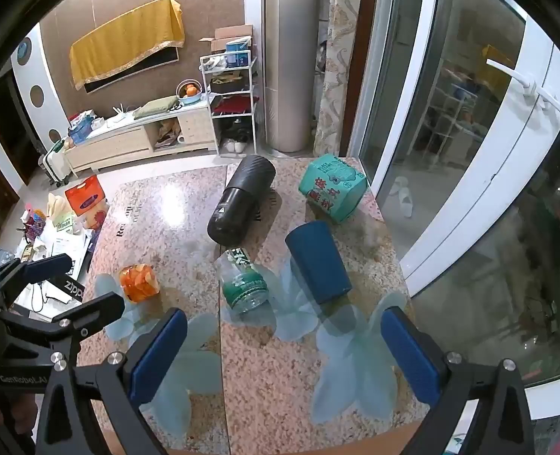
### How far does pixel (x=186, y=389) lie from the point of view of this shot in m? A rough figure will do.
0.27 m.

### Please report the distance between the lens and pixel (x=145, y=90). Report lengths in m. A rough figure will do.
1.55 m.

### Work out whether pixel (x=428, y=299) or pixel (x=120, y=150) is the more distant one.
Pixel (x=120, y=150).

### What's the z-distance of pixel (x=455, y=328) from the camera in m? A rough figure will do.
0.84 m.

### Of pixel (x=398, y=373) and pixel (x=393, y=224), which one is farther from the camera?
Pixel (x=393, y=224).

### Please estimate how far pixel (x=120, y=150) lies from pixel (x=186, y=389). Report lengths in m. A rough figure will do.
2.16 m.

